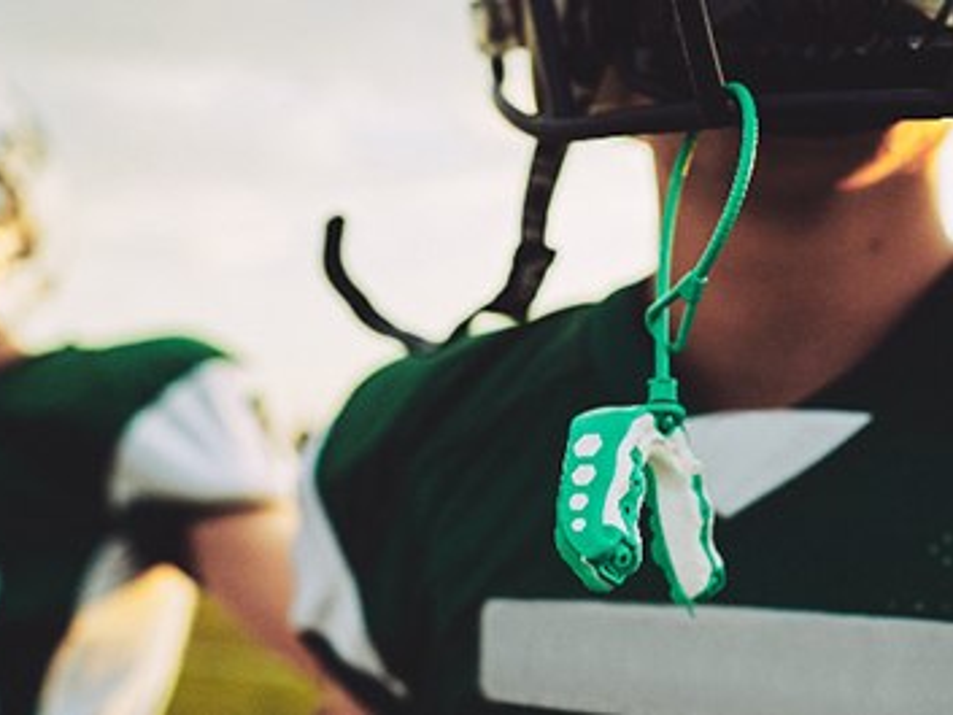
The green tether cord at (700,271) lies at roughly 0.87 m from the camera.
